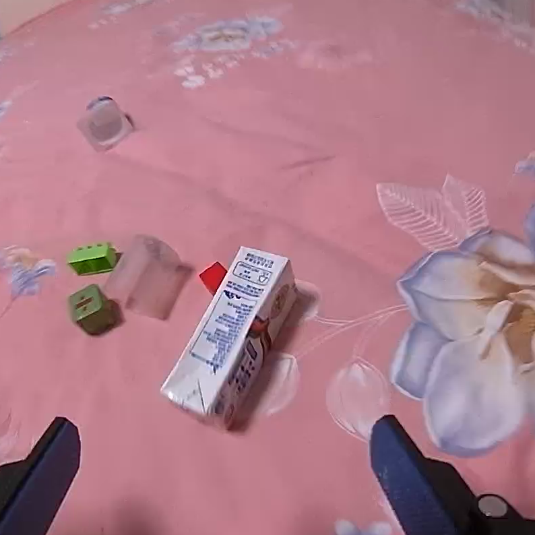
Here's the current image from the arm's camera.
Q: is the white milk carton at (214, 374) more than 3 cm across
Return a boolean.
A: true
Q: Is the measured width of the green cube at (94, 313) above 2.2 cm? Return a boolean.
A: true
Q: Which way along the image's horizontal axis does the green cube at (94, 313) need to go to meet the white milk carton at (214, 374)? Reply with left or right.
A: right
